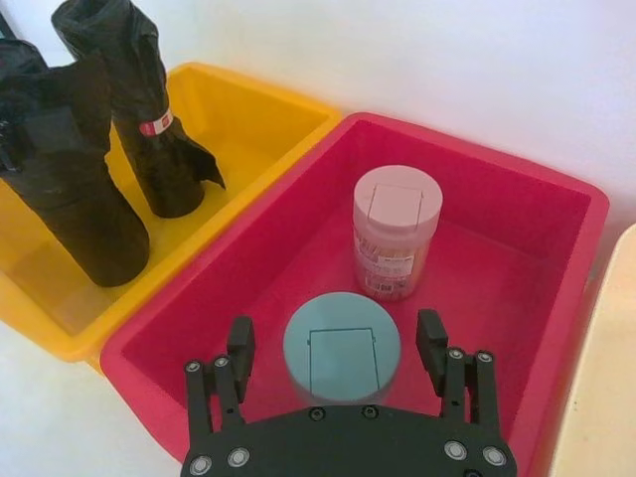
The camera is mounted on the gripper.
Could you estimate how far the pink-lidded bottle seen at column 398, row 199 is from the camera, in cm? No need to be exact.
22 centimetres.
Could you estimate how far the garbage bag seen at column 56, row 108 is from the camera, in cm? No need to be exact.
19 centimetres.
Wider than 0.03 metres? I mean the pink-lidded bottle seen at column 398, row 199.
Yes.
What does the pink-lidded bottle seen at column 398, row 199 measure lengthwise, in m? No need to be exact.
0.09 metres.
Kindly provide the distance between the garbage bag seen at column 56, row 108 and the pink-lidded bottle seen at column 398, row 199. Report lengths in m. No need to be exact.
0.18 metres.
